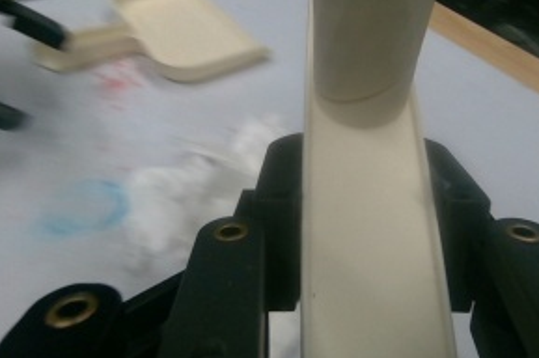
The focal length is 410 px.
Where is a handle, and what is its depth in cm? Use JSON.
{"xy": [94, 45], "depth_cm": 35.8}
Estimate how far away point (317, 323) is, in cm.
7.1
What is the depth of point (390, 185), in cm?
8.7
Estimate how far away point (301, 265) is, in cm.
7.8
